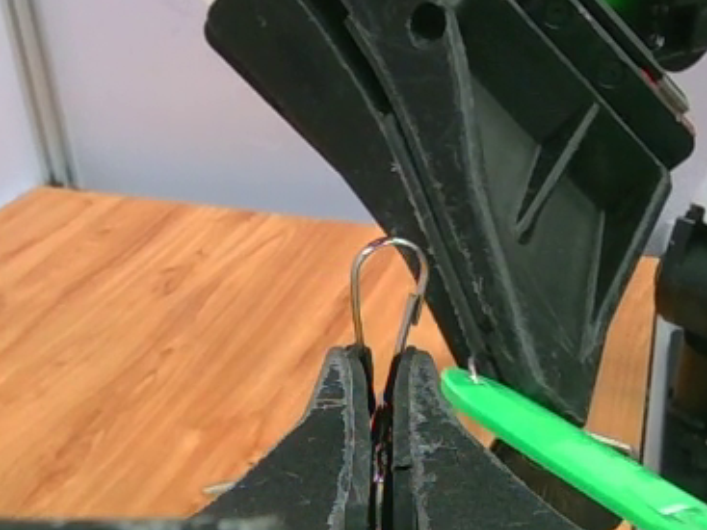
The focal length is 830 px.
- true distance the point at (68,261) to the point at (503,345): 29.6 inches
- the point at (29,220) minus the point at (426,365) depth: 30.9 inches
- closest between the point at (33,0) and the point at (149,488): the point at (149,488)
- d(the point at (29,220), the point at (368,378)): 34.2 inches
